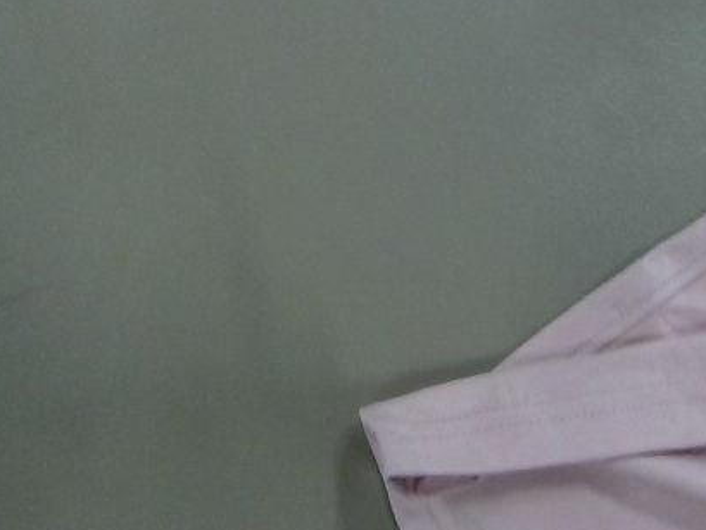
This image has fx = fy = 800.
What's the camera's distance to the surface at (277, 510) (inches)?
Roughly 9.6 in from the viewpoint.
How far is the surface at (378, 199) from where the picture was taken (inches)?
It's about 10.4 in away.
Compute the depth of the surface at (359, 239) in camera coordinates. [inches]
I'd estimate 10.3 in.
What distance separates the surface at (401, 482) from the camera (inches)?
I'd say 9.6 in.
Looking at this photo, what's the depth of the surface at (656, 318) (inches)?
It's about 10.0 in away.
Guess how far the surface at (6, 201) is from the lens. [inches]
Close to 10.5 in.
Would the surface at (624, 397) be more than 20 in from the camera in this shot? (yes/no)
no
